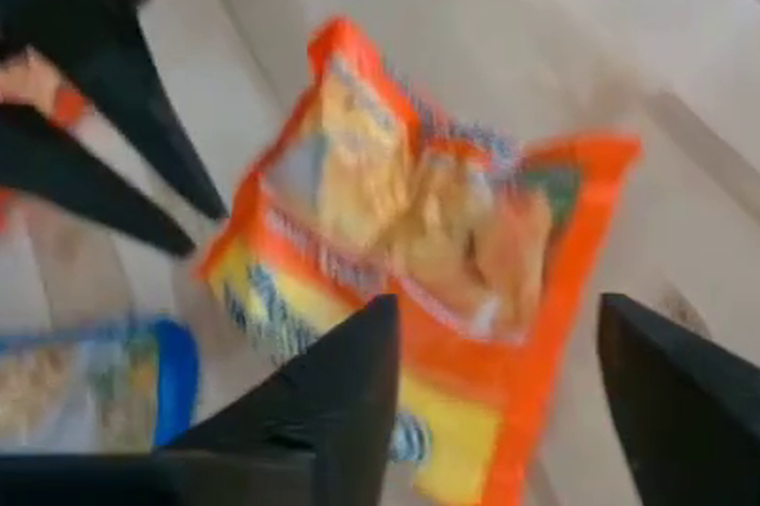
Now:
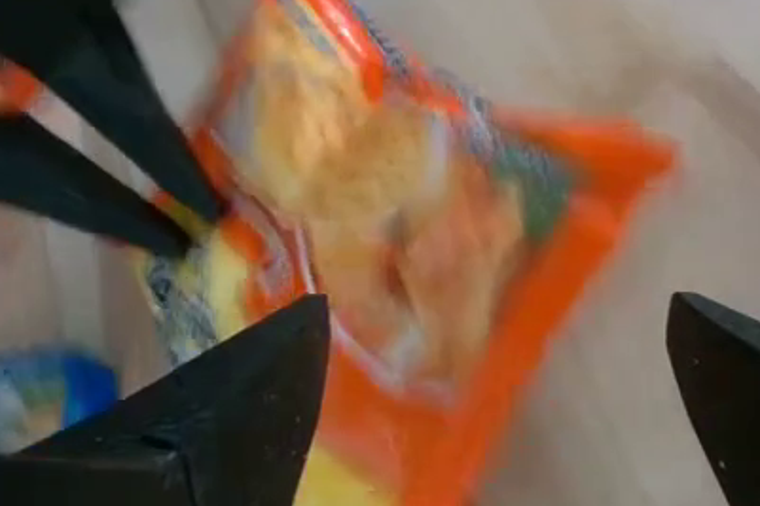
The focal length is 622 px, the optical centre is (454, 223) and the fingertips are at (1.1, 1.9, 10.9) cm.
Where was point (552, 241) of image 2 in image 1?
[572, 219]
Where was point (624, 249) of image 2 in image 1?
[615, 220]
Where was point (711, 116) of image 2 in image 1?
[659, 127]
